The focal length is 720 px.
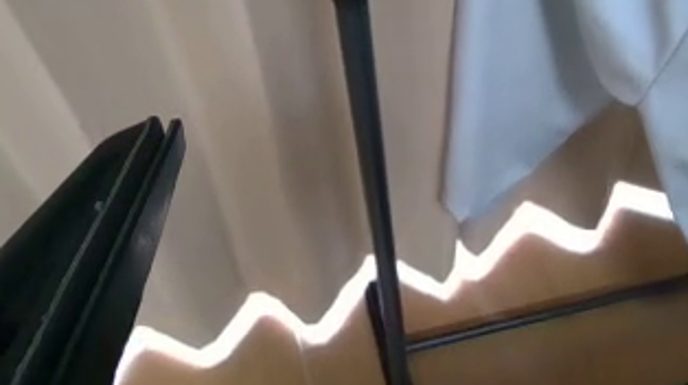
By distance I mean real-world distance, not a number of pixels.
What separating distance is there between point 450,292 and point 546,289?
0.159 metres

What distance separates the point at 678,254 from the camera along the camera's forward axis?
1.187 metres

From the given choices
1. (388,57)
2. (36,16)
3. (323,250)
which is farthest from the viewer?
(323,250)

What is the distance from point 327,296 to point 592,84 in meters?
0.573

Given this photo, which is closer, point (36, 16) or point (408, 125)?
point (36, 16)

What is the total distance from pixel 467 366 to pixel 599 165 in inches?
14.77

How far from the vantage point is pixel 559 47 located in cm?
71.1

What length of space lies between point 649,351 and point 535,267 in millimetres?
219

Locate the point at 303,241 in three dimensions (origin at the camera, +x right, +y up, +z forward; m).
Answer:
(-0.058, -0.069, 1.031)

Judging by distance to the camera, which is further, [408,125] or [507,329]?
[507,329]

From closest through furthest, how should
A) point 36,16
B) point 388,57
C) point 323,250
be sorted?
point 36,16
point 388,57
point 323,250

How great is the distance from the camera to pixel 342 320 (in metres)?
1.199

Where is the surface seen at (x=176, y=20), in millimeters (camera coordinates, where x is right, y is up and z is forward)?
(-163, 167, 702)

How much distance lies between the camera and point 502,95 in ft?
2.454

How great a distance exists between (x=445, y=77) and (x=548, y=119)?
0.134m

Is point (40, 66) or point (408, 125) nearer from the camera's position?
point (40, 66)

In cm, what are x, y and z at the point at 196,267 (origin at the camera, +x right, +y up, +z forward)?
(-21.0, -10.7, 103.9)

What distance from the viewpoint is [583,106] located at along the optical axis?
81.9cm

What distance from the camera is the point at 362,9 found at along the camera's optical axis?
449 mm

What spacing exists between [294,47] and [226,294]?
1.680 feet

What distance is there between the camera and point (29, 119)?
716 millimetres

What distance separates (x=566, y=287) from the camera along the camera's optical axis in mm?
1179

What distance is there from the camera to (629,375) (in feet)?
3.608
